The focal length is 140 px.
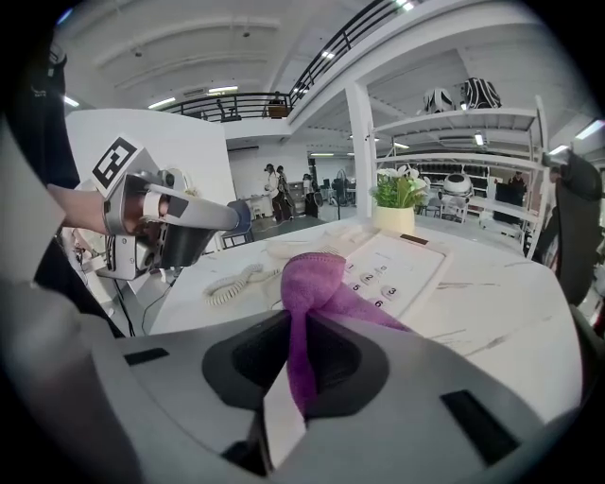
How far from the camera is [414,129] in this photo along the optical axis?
1.269 meters

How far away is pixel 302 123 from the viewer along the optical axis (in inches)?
113.26

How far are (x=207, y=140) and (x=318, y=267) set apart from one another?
267.0cm

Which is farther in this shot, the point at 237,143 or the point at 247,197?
the point at 247,197

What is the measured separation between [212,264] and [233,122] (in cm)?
424.1

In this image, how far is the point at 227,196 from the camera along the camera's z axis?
6.896 feet

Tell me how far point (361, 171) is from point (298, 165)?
12.168 ft

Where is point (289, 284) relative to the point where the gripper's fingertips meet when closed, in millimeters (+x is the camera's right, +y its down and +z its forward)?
(-2, -17, 6)

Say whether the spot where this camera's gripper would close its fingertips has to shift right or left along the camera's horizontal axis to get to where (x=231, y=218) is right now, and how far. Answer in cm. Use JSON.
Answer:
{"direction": "left", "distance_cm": 7.1}

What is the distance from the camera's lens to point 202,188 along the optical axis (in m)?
1.883

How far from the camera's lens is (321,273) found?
12.1cm

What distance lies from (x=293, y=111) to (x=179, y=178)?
305.6cm

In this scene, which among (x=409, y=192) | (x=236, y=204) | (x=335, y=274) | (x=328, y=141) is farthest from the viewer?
(x=328, y=141)

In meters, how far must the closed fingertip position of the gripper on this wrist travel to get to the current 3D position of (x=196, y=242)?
0.139

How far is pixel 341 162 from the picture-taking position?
548.1 centimetres

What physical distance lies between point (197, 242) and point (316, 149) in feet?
19.620

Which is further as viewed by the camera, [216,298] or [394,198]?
[394,198]

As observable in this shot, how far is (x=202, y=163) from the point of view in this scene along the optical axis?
5.844 ft

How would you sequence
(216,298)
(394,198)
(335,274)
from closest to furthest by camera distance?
1. (335,274)
2. (216,298)
3. (394,198)

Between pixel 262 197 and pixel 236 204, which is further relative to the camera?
pixel 262 197

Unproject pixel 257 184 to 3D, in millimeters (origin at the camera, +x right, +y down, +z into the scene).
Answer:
(-1486, -1890, 4605)

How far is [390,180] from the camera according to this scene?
1.095 feet

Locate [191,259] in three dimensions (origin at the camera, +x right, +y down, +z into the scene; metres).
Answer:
(-0.147, 0.026, 0.163)

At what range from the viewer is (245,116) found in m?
3.104

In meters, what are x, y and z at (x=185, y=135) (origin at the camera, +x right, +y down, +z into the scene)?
(-1.752, -1.588, 1.518)

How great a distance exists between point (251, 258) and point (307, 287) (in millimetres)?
276

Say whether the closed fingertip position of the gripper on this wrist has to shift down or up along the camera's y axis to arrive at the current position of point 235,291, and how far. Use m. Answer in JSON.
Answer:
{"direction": "down", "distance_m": 0.032}
